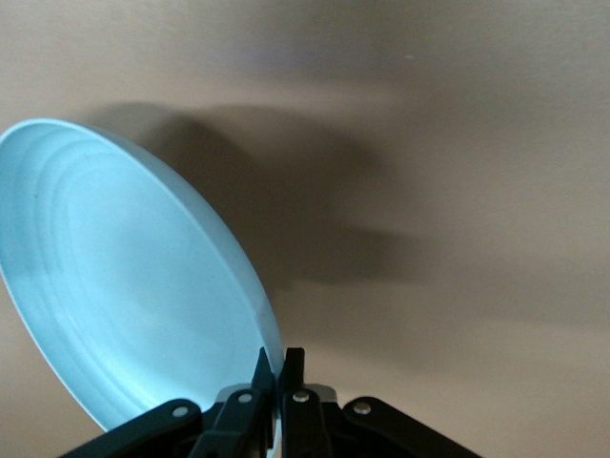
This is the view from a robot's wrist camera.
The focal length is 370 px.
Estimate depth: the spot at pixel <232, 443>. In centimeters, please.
8.8 centimeters
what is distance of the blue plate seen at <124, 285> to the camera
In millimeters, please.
191 millimeters
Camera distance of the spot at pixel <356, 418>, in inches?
4.1 inches
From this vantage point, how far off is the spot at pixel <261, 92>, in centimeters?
17.3 centimeters
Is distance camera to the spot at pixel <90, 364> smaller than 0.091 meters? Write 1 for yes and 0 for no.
0
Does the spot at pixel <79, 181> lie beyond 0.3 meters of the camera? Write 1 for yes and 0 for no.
0
